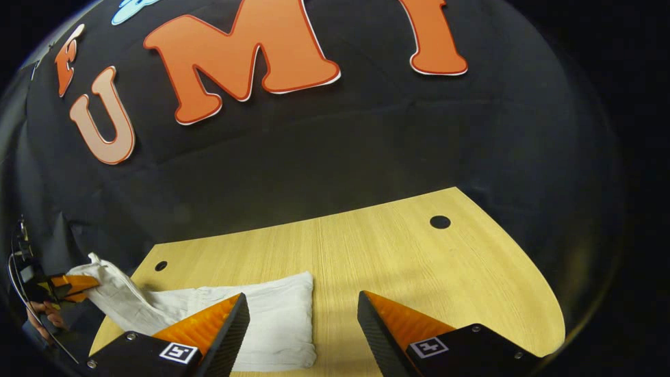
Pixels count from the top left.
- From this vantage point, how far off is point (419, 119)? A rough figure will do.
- 46 centimetres
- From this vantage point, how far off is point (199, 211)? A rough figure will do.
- 57 centimetres
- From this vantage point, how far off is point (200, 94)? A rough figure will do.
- 35 centimetres
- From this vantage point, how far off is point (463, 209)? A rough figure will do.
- 52 centimetres
